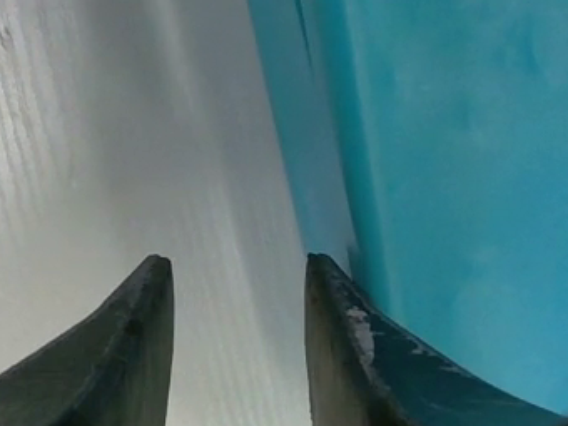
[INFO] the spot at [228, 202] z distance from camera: 17.8 cm
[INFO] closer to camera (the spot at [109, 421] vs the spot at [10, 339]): the spot at [109, 421]
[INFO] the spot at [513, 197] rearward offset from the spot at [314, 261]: 4.4 cm
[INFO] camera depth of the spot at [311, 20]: 15.1 cm
